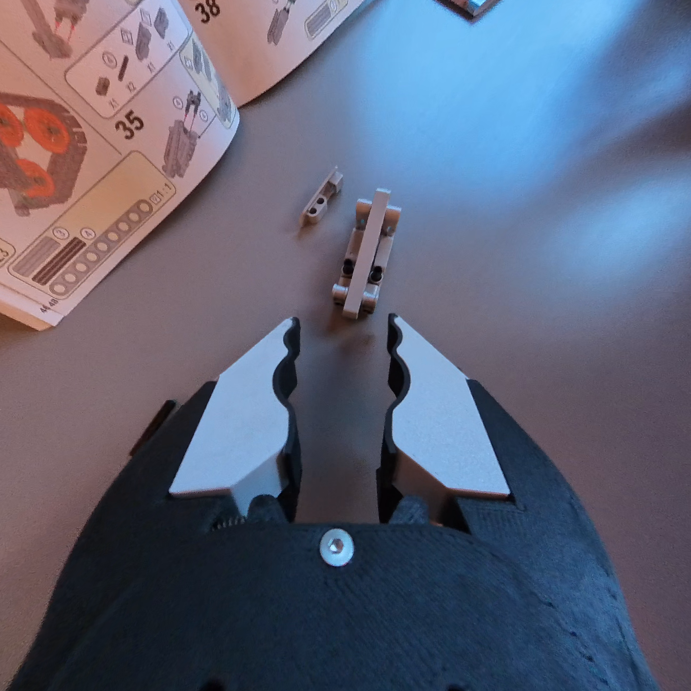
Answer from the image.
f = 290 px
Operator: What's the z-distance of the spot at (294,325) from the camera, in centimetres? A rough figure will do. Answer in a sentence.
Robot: In camera coordinates, the spot at (294,325) has a depth of 13 centimetres.
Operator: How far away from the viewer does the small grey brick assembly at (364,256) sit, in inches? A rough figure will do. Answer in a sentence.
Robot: Seen from the camera, the small grey brick assembly at (364,256) lies at a depth of 6 inches.
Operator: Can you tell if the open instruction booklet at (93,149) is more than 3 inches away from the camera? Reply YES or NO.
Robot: YES
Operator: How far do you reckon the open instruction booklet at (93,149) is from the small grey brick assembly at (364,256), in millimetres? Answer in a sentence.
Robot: The distance separating the open instruction booklet at (93,149) and the small grey brick assembly at (364,256) is roughly 141 millimetres.
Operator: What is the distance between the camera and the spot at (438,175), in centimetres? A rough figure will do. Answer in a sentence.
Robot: The spot at (438,175) lies at roughly 18 centimetres from the camera.
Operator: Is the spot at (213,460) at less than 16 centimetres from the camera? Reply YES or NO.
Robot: YES
